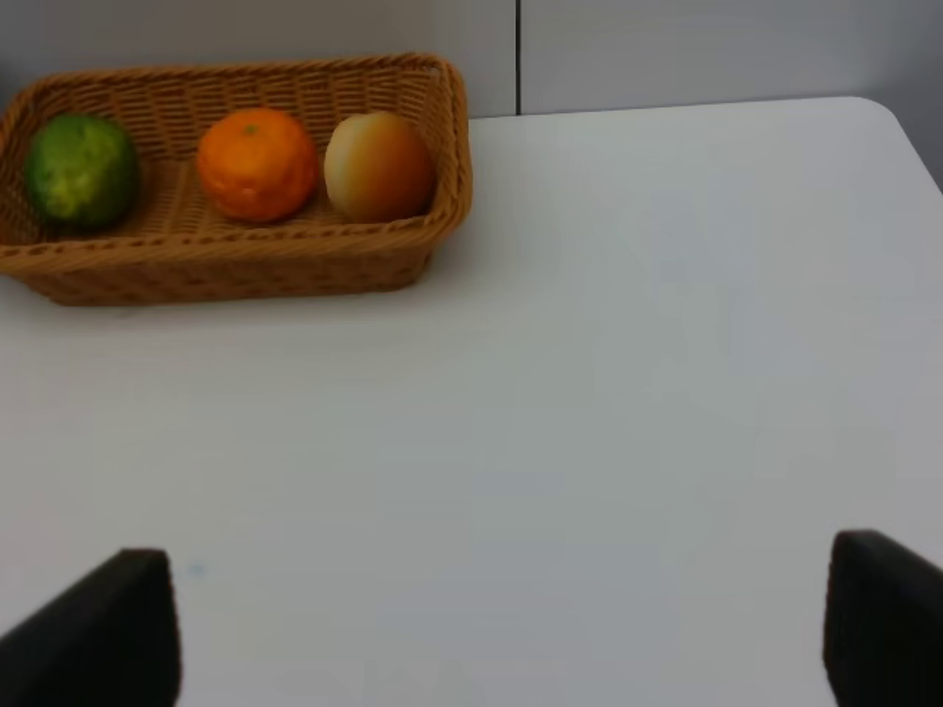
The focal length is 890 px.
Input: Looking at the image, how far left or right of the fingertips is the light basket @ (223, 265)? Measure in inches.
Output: left: 5.6
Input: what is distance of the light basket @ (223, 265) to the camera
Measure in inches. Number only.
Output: 19.8
